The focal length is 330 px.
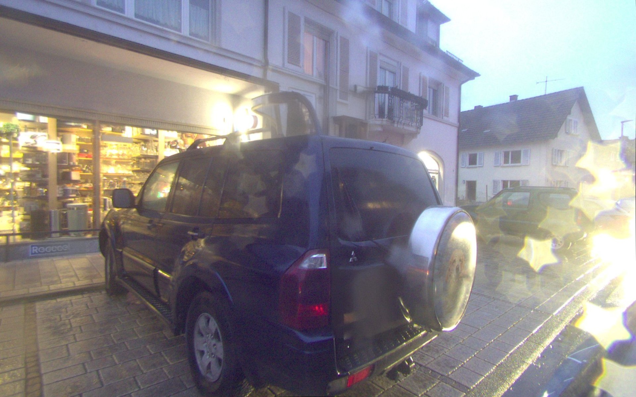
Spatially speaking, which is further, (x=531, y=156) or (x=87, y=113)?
(x=531, y=156)

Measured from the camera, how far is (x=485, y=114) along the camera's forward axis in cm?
3318

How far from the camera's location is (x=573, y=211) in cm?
842

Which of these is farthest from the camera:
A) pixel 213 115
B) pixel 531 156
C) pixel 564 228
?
pixel 531 156

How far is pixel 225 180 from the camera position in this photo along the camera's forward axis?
247 cm

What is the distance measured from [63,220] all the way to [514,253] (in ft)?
32.1

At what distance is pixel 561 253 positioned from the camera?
8447mm

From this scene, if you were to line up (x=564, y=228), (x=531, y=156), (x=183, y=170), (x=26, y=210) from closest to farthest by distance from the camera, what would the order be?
(x=183, y=170) < (x=26, y=210) < (x=564, y=228) < (x=531, y=156)

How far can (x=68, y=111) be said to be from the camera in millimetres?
6039

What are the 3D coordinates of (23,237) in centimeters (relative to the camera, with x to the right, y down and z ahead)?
(-524, 75, 593)

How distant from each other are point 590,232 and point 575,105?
2498 cm

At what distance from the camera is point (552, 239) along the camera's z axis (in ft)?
28.6

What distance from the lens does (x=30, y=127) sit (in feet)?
21.4

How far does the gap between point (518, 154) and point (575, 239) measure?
27.1 metres

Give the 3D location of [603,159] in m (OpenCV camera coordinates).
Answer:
(26.62, -3.07, 30.23)

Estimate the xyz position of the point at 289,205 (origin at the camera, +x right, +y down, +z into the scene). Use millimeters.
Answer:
(-140, 58, 1856)

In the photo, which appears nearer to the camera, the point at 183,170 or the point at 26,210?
the point at 183,170

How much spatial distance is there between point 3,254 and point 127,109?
3180 mm

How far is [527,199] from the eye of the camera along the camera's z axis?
9064 mm

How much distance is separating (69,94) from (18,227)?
250 centimetres

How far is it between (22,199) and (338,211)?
21.2 feet

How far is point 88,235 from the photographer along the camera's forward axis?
6285mm
